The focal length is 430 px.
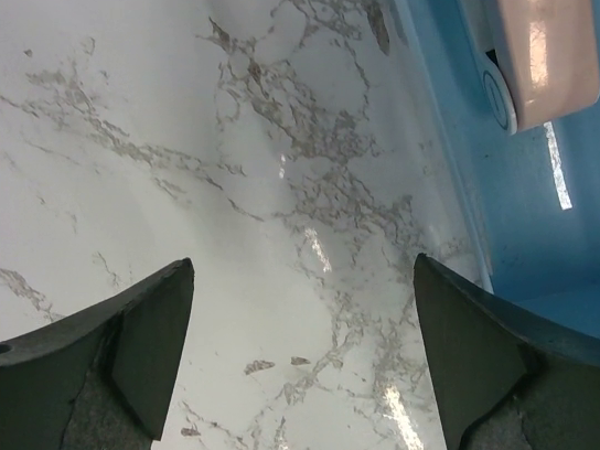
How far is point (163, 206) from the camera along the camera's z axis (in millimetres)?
188

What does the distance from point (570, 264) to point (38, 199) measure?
0.23 metres

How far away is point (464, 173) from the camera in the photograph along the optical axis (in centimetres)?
16.7

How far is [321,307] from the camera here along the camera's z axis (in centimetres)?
20.0

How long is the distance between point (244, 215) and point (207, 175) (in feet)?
0.07

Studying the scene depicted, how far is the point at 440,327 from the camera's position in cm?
12.1

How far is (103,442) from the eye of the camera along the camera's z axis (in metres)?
0.09

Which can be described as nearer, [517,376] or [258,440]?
[517,376]

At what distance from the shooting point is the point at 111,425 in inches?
3.49

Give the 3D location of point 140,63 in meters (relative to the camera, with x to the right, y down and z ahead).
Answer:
(-0.062, -0.062, 0.166)

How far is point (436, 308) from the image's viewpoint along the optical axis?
0.408 feet

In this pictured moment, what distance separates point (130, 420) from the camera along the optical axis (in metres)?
0.10

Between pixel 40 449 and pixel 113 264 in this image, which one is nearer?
pixel 40 449

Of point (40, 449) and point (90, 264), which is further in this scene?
point (90, 264)

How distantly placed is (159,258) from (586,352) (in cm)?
16.9

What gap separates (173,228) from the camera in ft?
0.63

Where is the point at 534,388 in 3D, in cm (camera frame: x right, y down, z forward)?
(3.9, 2.7, 7.1)

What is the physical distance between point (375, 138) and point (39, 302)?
0.587 ft

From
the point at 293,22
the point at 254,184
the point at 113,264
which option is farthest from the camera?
the point at 113,264

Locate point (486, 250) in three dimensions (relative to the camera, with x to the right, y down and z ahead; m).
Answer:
(0.078, 0.011, 0.179)

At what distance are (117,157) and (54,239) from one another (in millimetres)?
53

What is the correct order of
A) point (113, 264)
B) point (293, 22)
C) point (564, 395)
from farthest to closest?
point (113, 264) > point (293, 22) > point (564, 395)

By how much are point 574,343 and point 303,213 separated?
0.12m
